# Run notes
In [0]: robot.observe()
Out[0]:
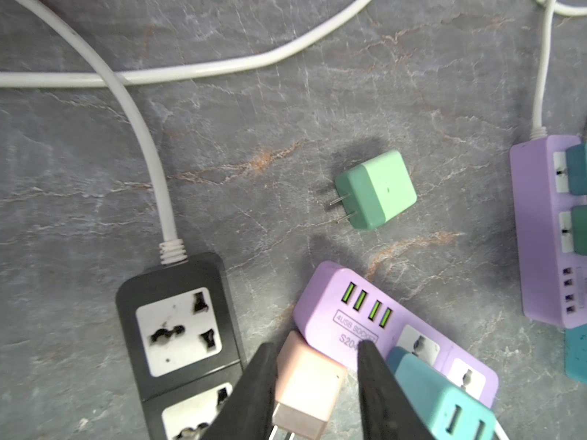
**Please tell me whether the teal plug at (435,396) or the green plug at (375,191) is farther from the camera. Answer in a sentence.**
Of the teal plug at (435,396) and the green plug at (375,191), the one farther from the camera is the green plug.

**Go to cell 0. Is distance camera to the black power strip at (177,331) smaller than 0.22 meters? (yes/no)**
Yes

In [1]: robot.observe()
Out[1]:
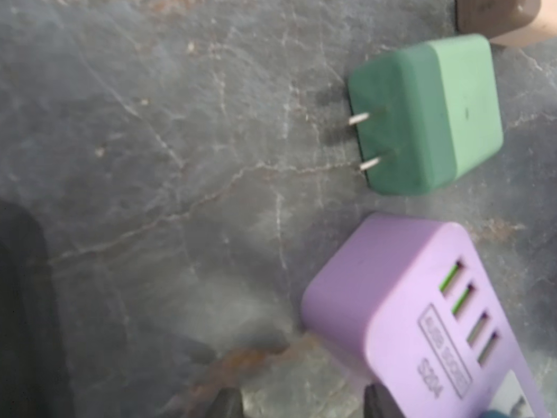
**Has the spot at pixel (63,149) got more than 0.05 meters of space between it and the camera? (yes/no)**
Yes

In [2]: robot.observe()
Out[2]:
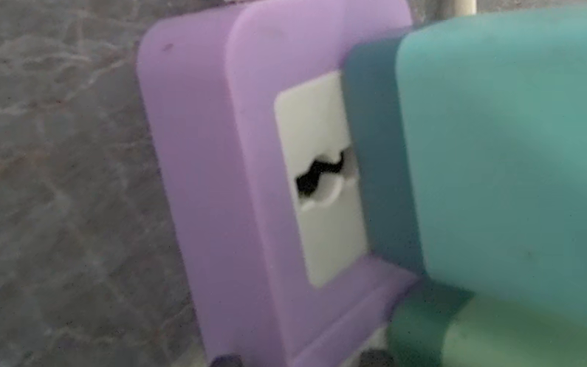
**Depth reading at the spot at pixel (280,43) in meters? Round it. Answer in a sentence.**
In this image, the depth of the spot at pixel (280,43) is roughly 0.08 meters.

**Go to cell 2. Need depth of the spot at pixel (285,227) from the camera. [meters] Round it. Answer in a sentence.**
The z-distance from the camera to the spot at pixel (285,227) is 0.08 meters.

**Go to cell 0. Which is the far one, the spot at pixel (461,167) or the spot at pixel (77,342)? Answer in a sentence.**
Given the spot at pixel (461,167) and the spot at pixel (77,342), the farther one from the lens is the spot at pixel (461,167).

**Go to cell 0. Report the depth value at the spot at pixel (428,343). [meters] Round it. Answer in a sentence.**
Seen from the camera, the spot at pixel (428,343) lies at a depth of 0.17 meters.

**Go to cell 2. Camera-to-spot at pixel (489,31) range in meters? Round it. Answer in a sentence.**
Measured from the camera, the spot at pixel (489,31) is 0.07 meters away.

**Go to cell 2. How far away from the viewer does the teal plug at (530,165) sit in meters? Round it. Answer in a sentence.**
In camera coordinates, the teal plug at (530,165) has a depth of 0.07 meters.

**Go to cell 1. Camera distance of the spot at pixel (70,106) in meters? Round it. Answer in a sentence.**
The distance between the camera and the spot at pixel (70,106) comes out to 0.08 meters.

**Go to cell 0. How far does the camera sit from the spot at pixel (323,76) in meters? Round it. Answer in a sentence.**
Along the camera's viewing axis, the spot at pixel (323,76) is 0.19 meters out.

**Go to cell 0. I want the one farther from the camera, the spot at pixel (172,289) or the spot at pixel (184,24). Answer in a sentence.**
Between the spot at pixel (172,289) and the spot at pixel (184,24), the more distant from the lens is the spot at pixel (184,24).

